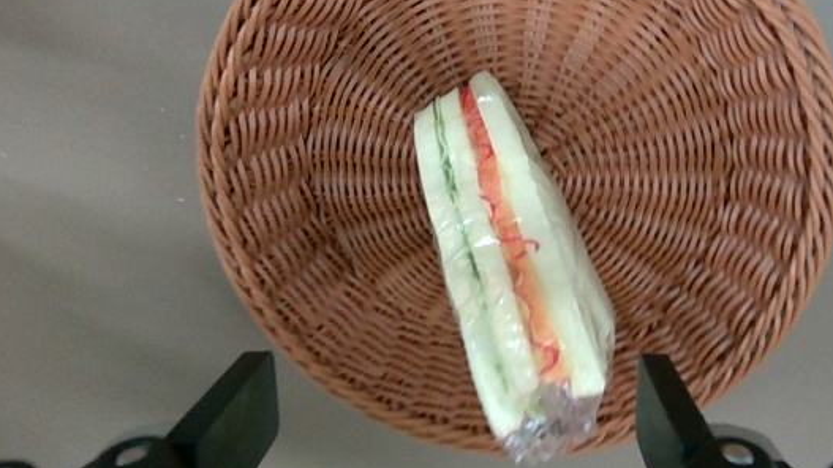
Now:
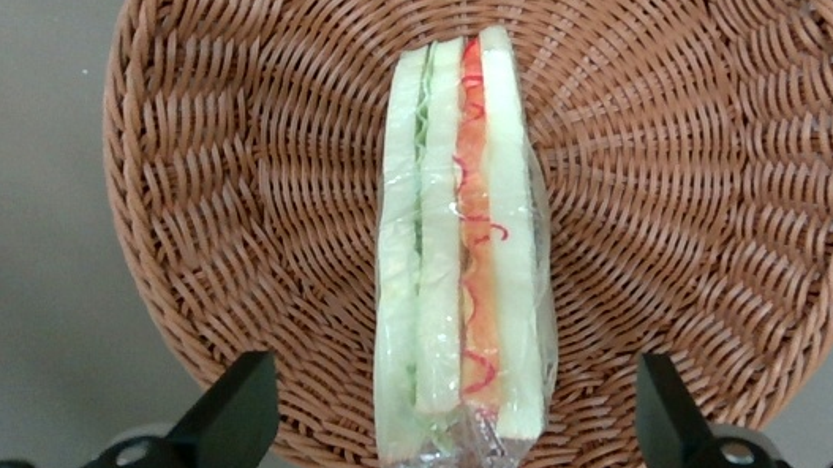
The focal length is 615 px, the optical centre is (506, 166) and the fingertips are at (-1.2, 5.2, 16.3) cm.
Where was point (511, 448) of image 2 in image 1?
[586, 403]
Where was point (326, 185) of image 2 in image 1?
[393, 230]
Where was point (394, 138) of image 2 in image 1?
[430, 191]
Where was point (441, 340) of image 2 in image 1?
[511, 344]
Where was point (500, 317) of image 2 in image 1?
[550, 311]
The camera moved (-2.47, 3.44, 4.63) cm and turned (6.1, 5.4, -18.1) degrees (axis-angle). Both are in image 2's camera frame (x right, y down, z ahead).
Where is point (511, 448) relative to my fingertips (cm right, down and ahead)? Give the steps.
In image 1: (586, 403)
Lens distortion: small
With the camera's turn undone = (586, 403) rotated by (-6.1, -5.4, 18.1) degrees = (439, 485)
Shift in x = 439 - 511 = -72 px
Pixels from centre = 439 - 506 = -67 px
Depth = (focal length · move right - pixels from centre · move ahead) / shift = (615 · (-2.47) - (-67) · 4.63) / (-72) = (-1519.05 - (-310.21)) / (-72) = -1208.84 / (-72) = 16.8 cm
Right of the camera = (x - centre x) · depth / focal length = (511 - 506) · 16.8 / 615 = 0.1 cm
Down from the camera = (y - centre y) · depth / focal length = (448 - 166) · 16.8 / 615 = 7.7 cm
From the fingertips = (right, down, depth) - fingertips = (0.1, 7.7, 16.8) - (-1.2, 5.2, 16.3) = (1.3, 2.5, 0.5) cm
Would the fingertips close on that exact spot? no
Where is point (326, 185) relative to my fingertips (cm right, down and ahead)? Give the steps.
In image 1: (393, 230)
Lens distortion: small
With the camera's turn undone = (393, 230) rotated by (-6.1, -5.4, 18.1) degrees = (305, 249)
Shift in y = 249 - 185 = 64 px
Pixels from centre = 249 - 166 = 83 px
Depth = (focal length · move down - pixels from centre · move ahead) / shift = (615 · 3.44 - 83 · 4.63) / 64 = (2115.6 - 384.29) / 64 = 1731.31 / 64 = 27.1 cm
Right of the camera = (x - centre x) · depth / focal length = (326 - 506) · 27.1 / 615 = -7.9 cm
Down from the camera = (y - centre y) · depth / focal length = (185 - 166) · 27.1 / 615 = 0.8 cm
From the fingertips = (right, down, depth) - fingertips = (-7.9, 0.8, 27.1) - (-1.2, 5.2, 16.3) = (-6.7, -4.4, 10.8) cm
Would the fingertips close on that exact spot? no
